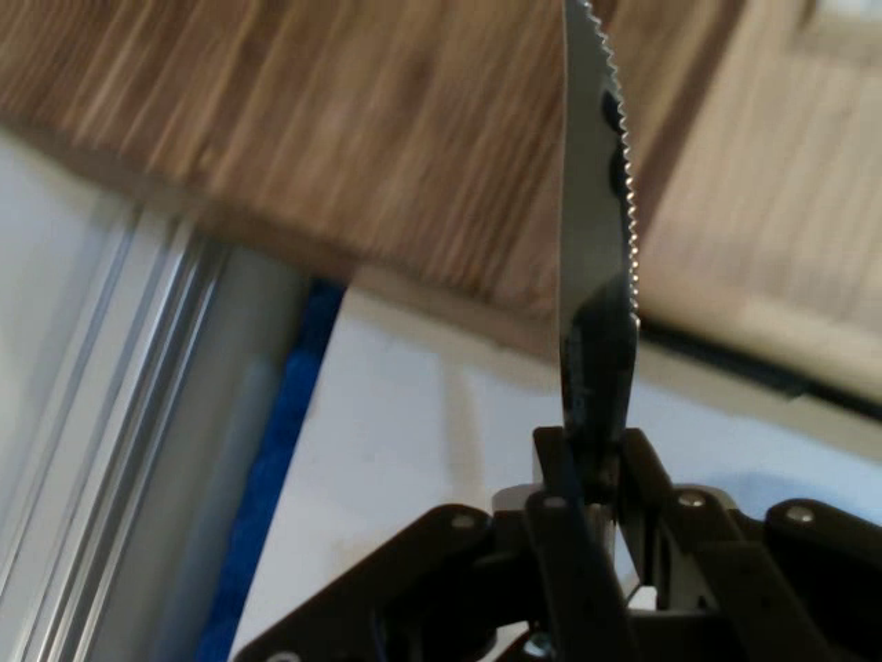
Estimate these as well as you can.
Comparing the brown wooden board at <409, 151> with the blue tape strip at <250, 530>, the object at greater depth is the blue tape strip.
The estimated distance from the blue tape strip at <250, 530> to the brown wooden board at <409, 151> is forty-six centimetres.
